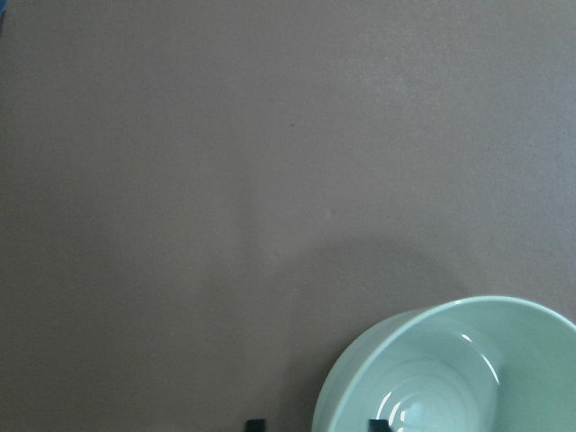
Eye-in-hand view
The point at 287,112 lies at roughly 18 centimetres from the camera.
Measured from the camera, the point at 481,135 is 20 centimetres away.
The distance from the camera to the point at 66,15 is 16 centimetres.
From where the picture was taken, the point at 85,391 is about 15 centimetres away.
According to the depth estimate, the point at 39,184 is 16 centimetres from the camera.
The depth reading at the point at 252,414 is 17 centimetres.
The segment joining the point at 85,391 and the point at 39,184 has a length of 8 centimetres.
